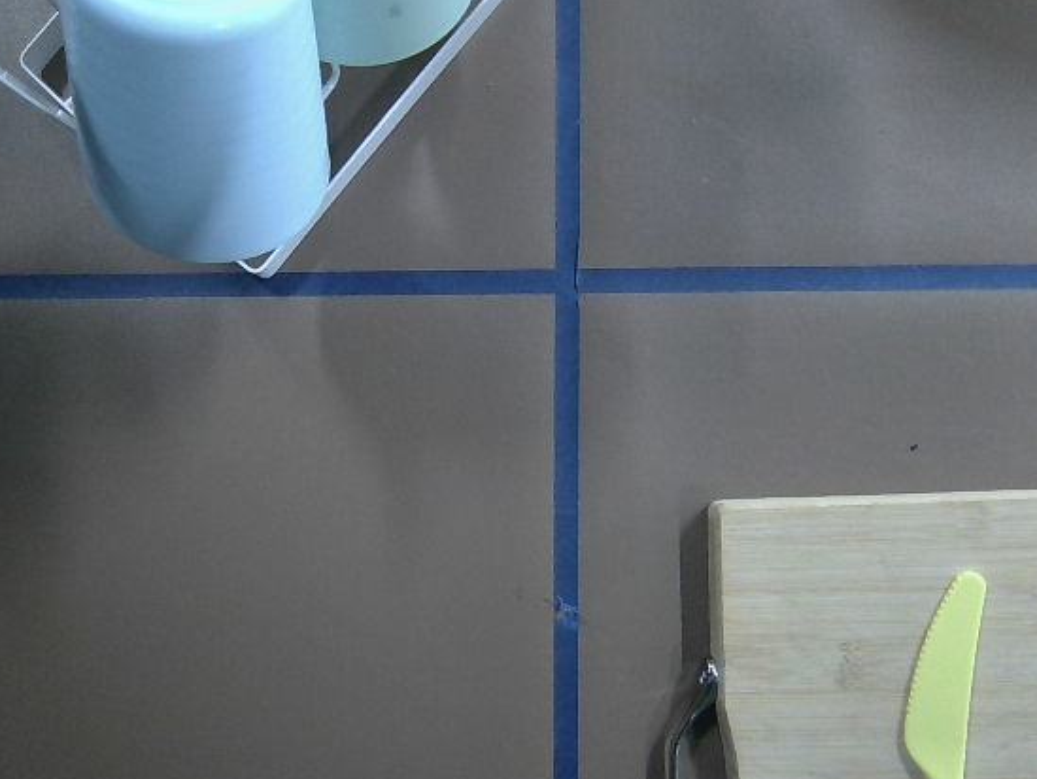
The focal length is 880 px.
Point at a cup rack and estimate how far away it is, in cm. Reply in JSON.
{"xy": [44, 42], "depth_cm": 34.5}
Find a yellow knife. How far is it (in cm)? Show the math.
Pixel: (941, 681)
Edge pixels: (903, 731), (965, 736)
Size in pixels = √((965 − 903)² + (736 − 731)²) = 62 px
Physical size ≈ 2.3 cm
Distance = focal length × physical size / size in pixels = 880 × 2.3 / 62 = 32.6 cm
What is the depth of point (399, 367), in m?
0.351
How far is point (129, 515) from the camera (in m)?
0.357
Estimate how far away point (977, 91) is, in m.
0.339
